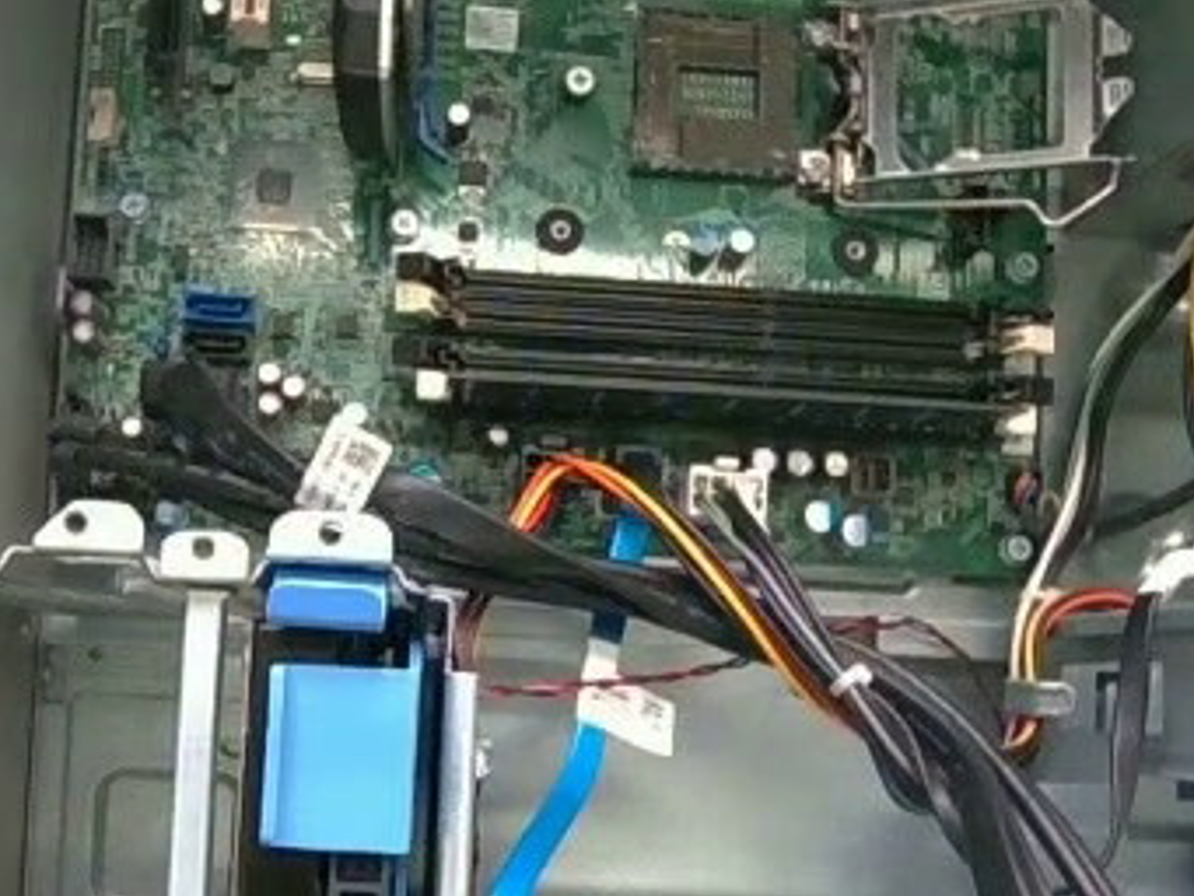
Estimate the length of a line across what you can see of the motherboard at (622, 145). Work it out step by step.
Actual span ≈ 22.2 cm
Edge pixels: (82, 118), (998, 165)
Apparent span = √((998 − 82)² + (165 − 118)²) = 917 px
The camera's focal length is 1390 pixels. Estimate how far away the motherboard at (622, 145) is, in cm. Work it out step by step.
Distance = focal length × actual span ÷ apparent span = 1390 × 22.2 ÷ 917 = 33.7 cm
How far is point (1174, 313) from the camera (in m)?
0.359
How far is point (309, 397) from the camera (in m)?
0.339
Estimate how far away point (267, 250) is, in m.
0.341
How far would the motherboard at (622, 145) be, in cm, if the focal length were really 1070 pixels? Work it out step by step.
Distance = focal length × actual span ÷ apparent span = 1070 × 22.2 ÷ 917 = 25.9 cm
